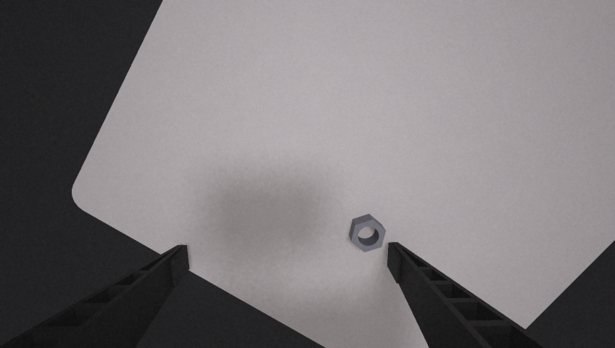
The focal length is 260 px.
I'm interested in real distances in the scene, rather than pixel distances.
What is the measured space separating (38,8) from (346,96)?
0.488 feet

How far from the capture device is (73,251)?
150 mm

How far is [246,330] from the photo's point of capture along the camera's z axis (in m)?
0.16

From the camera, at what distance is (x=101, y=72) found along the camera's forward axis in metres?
0.13

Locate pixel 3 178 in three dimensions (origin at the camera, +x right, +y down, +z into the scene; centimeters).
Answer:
(-16.2, 0.2, 14.1)

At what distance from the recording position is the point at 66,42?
0.413 ft

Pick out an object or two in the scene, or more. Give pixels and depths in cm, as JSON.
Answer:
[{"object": "nut", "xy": [370, 241], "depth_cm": 14.0}]

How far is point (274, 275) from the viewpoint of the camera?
0.15 m

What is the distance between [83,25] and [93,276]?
133 mm

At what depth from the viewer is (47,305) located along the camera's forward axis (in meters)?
0.16

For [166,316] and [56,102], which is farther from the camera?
[166,316]

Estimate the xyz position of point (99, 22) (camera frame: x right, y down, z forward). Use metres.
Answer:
(-0.097, -0.071, 0.124)

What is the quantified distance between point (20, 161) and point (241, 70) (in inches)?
4.98

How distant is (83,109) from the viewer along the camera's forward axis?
133mm

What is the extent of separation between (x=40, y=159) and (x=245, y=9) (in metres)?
0.13

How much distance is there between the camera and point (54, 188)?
0.465 feet

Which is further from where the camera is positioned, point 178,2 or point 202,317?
point 202,317
